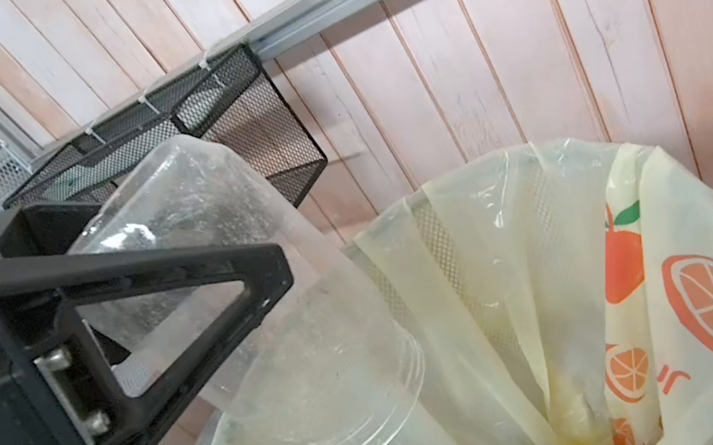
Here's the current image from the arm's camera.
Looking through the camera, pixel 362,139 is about 64cm away.
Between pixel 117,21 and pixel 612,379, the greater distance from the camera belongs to pixel 117,21.
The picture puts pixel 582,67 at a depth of 49cm.
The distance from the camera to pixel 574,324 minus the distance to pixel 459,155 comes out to -24cm.
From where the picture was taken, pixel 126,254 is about 18cm away.
